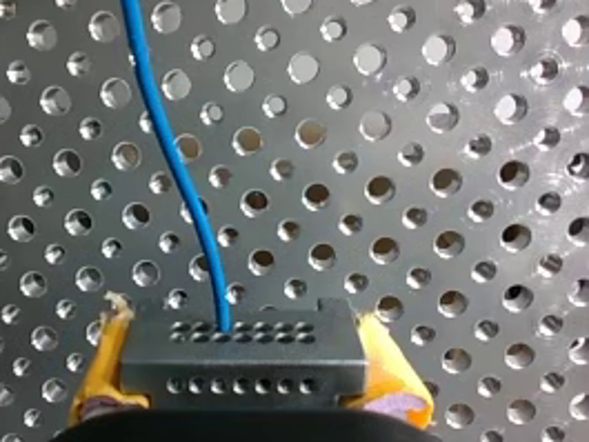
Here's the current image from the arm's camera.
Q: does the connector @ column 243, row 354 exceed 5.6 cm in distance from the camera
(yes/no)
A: yes
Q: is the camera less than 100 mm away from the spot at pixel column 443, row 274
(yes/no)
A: no
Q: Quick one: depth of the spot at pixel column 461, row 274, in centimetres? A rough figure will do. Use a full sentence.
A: From where the picture was taken, the spot at pixel column 461, row 274 is about 22 cm away.
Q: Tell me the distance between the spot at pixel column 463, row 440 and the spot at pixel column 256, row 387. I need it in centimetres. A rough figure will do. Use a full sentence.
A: The direct distance between the spot at pixel column 463, row 440 and the spot at pixel column 256, row 387 works out to 15 cm.
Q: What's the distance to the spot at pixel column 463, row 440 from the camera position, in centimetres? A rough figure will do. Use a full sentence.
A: The distance between the lens and the spot at pixel column 463, row 440 is 23 cm.
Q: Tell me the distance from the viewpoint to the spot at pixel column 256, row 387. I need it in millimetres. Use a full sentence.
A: The distance between the lens and the spot at pixel column 256, row 387 is 109 mm.
